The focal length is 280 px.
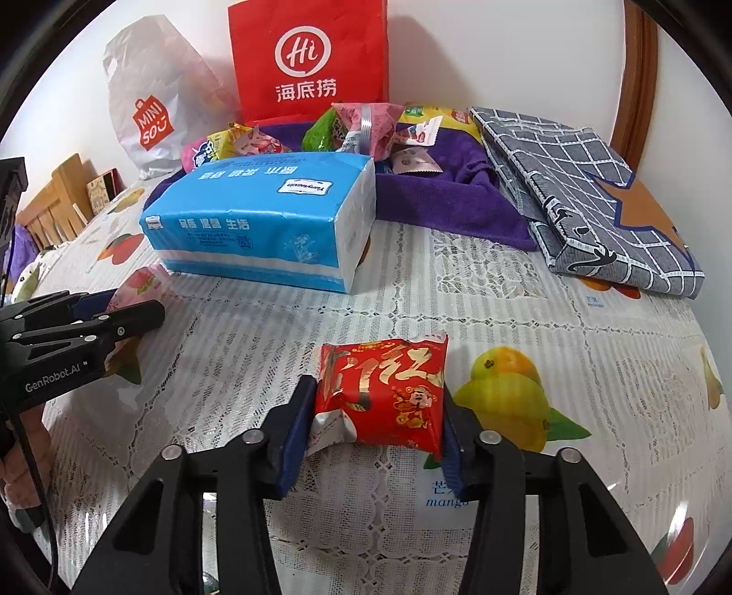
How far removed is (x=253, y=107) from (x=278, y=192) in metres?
0.34

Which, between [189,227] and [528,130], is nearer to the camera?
[189,227]

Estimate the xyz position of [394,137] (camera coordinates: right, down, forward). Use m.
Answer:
(0.022, -0.165, 0.231)

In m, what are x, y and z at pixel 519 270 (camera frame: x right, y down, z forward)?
(0.104, -0.029, 0.177)

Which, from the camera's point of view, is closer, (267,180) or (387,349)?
(387,349)

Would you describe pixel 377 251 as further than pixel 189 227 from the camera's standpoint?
Yes

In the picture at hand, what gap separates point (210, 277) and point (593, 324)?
10.45 inches

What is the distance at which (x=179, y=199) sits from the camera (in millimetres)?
142

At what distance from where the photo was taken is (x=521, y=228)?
0.626 ft

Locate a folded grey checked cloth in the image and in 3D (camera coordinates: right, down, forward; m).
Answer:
[581,192], at (0.232, -0.131, 0.226)

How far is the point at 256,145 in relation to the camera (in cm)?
23.1

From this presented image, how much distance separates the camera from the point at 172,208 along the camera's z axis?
0.450ft

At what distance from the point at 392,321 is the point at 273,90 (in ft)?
1.29

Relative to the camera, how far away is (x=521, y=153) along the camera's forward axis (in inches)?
8.15

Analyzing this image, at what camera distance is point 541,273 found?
17.7cm

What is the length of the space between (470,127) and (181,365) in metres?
0.44

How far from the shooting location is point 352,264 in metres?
0.16

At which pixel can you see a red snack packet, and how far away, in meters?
(384, 389), 0.089 meters

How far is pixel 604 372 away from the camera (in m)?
0.12

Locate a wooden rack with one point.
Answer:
[55, 202]

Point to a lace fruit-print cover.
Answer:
[458, 284]
